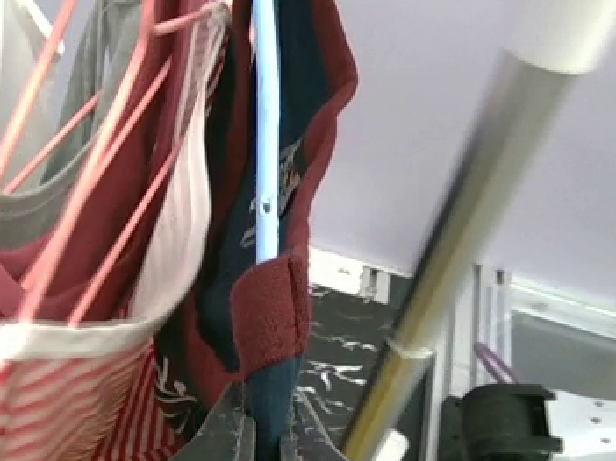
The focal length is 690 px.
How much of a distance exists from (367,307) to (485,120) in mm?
600

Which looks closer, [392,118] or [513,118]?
[513,118]

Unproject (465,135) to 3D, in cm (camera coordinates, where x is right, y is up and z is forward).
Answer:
(16.9, 10.0, 75.8)

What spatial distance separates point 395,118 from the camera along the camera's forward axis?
0.759 metres

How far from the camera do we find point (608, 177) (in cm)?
76.5

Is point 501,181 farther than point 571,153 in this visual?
No

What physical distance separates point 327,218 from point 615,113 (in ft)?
1.119

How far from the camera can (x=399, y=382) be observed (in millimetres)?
290

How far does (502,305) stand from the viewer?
0.844m

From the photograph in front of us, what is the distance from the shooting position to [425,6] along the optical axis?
2.196 ft

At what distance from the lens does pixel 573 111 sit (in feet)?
2.364

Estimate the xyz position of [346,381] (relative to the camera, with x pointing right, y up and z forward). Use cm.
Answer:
(4.1, -16.1, 71.9)

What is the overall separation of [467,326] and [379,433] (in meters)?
0.506

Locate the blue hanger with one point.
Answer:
[260, 92]

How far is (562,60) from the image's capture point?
0.598 ft

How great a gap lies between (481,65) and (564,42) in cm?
54.3

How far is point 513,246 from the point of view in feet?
2.809
